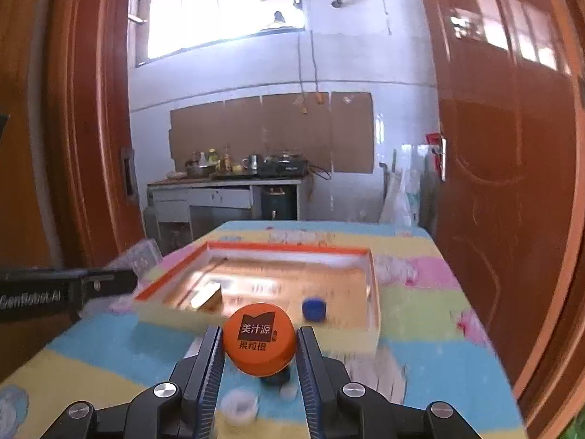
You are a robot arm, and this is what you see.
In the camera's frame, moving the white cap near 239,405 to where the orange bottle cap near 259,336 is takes 2 centimetres right, 9 centimetres up and 11 centimetres back.
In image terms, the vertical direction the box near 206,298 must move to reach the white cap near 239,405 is down.
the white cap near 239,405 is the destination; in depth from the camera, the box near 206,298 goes closer
